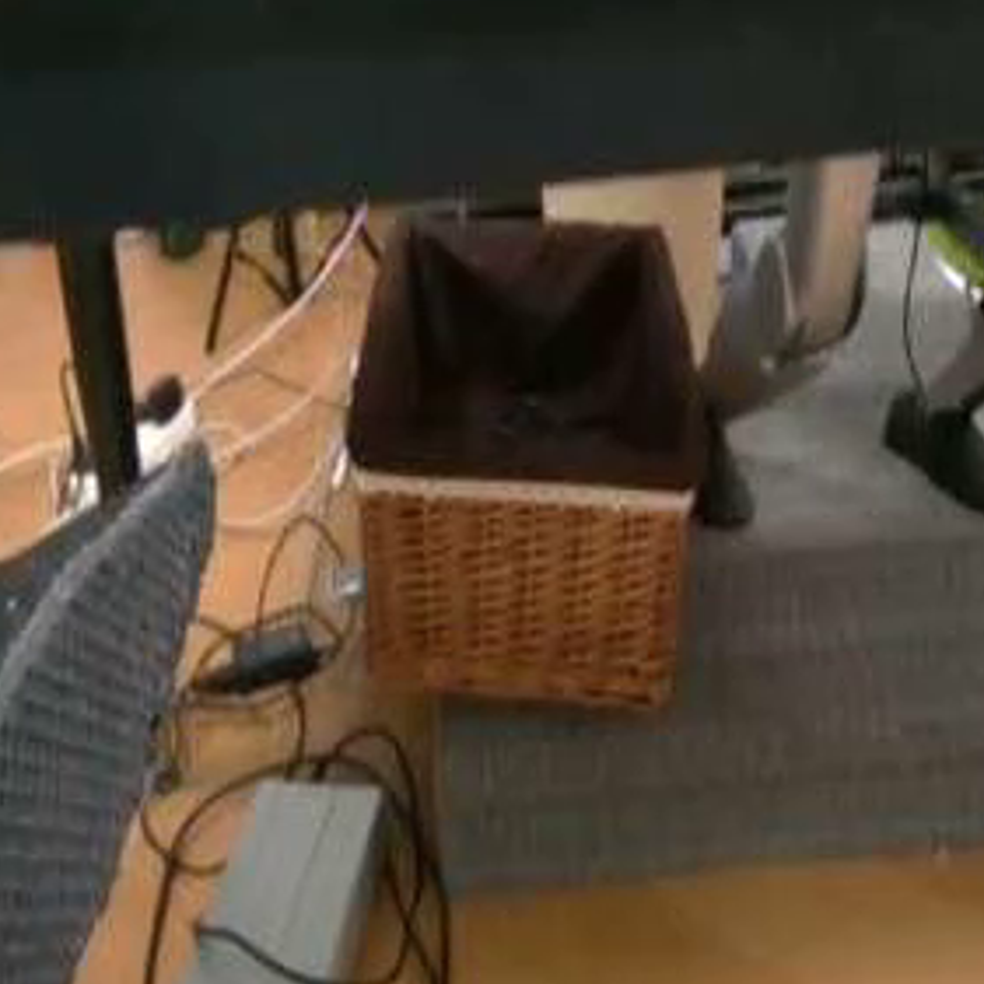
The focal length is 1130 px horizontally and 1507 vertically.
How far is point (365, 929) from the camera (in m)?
1.05
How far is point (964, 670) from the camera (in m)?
1.11
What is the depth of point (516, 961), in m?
1.03
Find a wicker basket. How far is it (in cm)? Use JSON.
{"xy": [541, 593], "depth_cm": 103.1}
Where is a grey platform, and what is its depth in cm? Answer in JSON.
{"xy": [915, 674], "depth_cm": 110.5}
